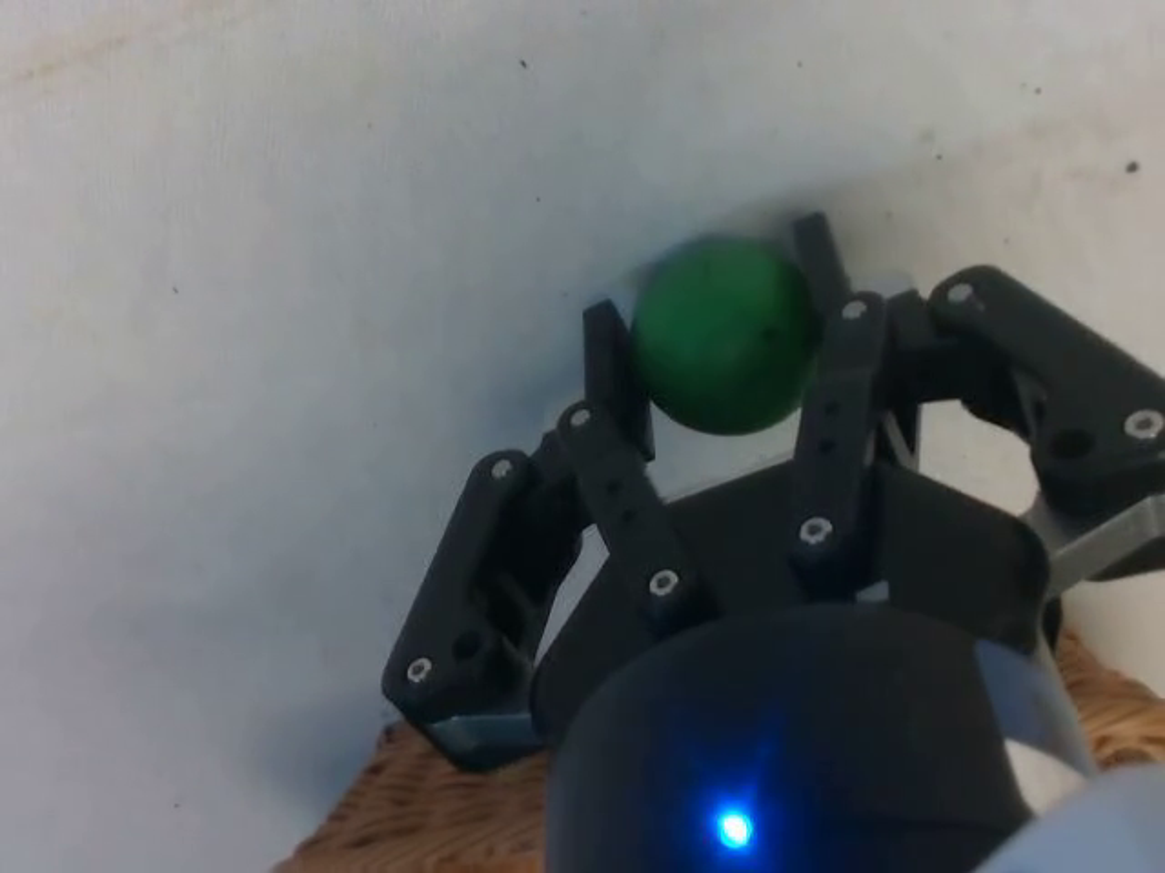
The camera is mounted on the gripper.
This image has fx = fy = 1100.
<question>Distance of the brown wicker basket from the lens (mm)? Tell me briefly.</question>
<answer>353 mm, roughly.</answer>
